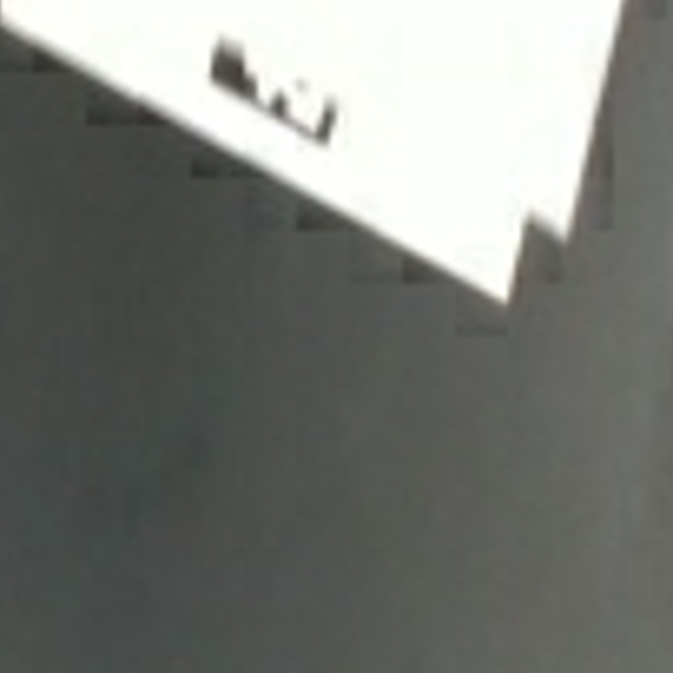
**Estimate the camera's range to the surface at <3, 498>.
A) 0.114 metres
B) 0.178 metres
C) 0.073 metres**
B

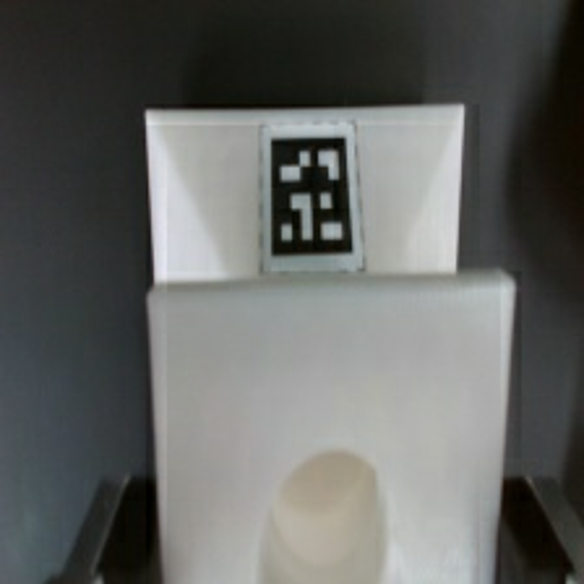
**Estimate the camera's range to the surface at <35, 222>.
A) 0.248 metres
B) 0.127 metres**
B

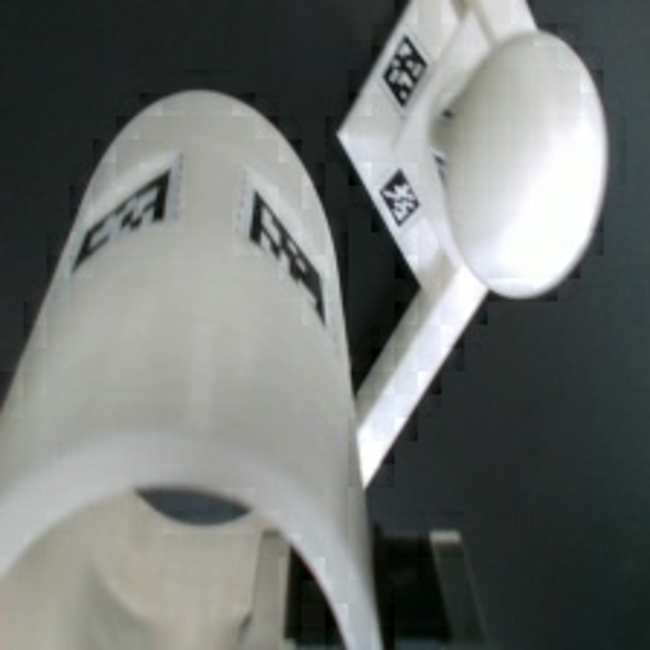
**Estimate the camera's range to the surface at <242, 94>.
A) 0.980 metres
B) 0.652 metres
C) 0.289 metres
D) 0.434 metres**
C

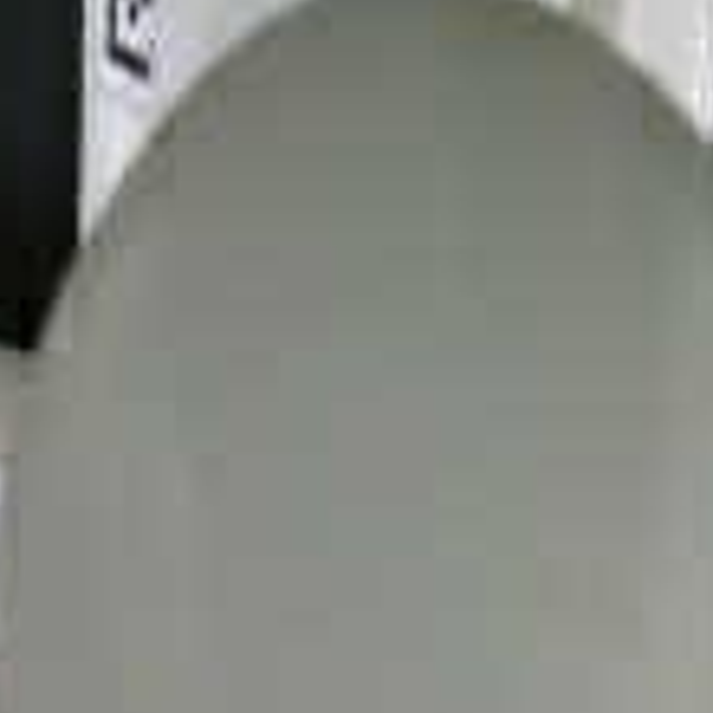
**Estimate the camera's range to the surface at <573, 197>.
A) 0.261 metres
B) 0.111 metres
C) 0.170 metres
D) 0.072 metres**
D

